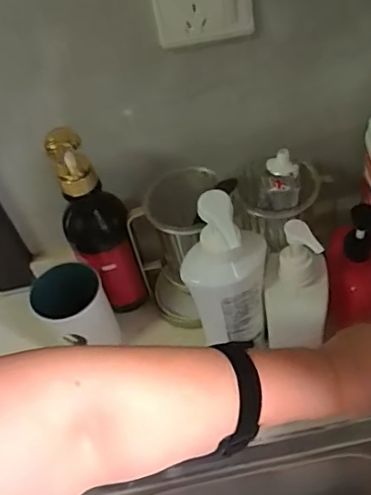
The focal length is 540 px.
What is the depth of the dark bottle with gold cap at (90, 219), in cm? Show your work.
Endpoints: (68, 127), (116, 312)
True span ≈ 19.6 cm
Span in the image = √((116 - 68)² + (312 - 127)²) = 191 px
Distance = focal length · true span / span in the image = 540 · 19.6 / 191 = 55.4 cm
